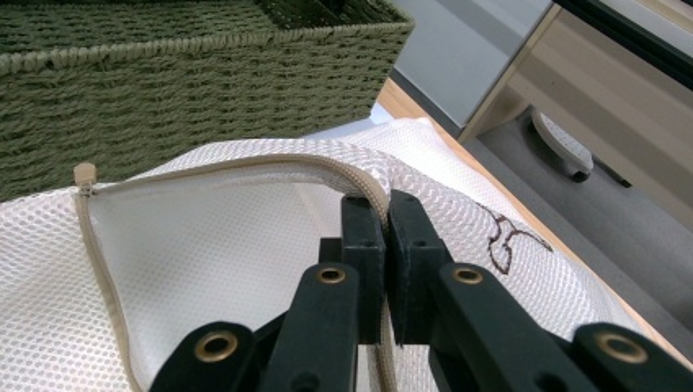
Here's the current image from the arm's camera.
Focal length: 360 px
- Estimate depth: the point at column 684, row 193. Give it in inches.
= 43.1
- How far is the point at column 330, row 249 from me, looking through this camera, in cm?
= 9.1
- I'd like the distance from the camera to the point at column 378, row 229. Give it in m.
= 0.087
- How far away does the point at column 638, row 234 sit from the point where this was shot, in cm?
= 156.0
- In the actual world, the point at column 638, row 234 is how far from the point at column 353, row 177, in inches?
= 76.9
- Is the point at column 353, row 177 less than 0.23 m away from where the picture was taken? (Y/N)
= Y
